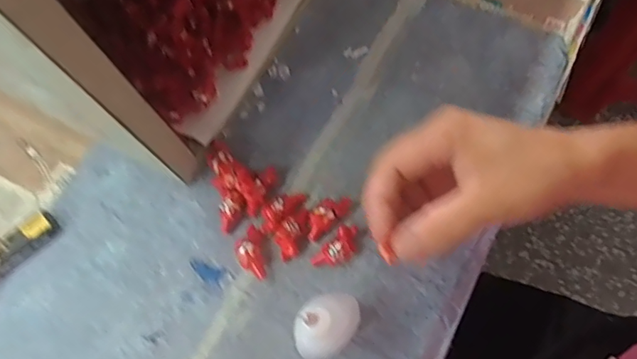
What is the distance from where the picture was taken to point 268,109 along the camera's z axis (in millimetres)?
397

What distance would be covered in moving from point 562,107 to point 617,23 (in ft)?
0.680

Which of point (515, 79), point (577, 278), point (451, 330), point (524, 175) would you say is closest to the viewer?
point (524, 175)

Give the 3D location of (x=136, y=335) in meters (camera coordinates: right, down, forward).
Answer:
(-0.121, 0.105, 0.342)

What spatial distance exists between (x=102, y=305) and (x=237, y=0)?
0.816ft

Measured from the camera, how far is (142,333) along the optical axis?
1.121ft

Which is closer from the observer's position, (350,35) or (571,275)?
(350,35)

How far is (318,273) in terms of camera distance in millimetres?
341

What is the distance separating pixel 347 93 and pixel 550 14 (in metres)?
0.183

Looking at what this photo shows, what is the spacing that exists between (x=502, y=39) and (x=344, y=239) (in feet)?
0.688

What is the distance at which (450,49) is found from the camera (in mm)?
392

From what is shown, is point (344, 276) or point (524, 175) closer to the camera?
point (524, 175)

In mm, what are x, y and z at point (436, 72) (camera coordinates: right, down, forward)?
(95, -86, 388)

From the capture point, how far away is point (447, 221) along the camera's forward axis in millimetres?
246

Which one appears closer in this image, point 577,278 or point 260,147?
point 260,147

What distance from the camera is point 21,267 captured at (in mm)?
368

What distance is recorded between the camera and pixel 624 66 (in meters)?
1.051

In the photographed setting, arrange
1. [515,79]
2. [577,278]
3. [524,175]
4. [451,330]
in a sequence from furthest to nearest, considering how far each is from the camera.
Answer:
[577,278] > [515,79] > [451,330] > [524,175]

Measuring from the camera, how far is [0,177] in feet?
1.318

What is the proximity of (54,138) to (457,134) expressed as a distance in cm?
31.8

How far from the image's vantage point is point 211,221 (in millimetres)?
365

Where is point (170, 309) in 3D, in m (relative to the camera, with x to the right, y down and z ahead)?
(-0.100, 0.089, 0.346)

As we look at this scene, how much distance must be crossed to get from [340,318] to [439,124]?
119mm
